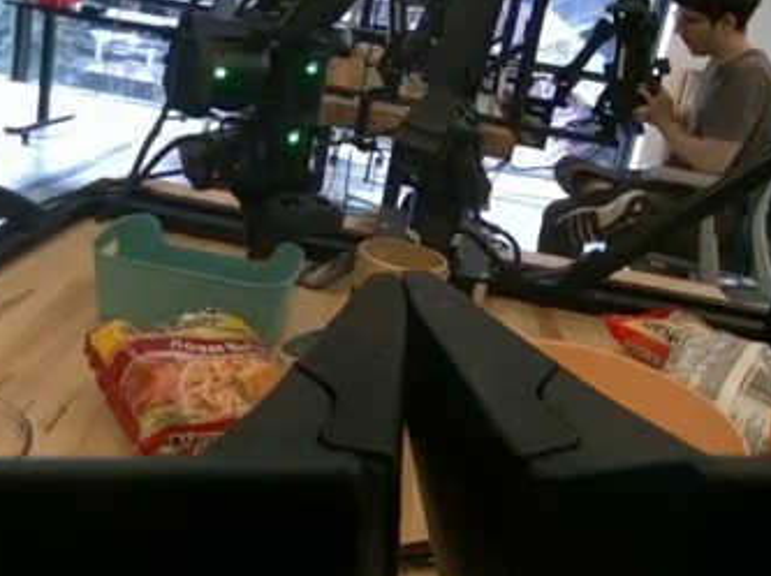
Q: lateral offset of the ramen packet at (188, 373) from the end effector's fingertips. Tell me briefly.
Something like 96 millimetres to the left.
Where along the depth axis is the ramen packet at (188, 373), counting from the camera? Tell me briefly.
I'd say 422 millimetres.
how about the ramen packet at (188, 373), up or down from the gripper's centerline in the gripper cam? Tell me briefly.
Down.
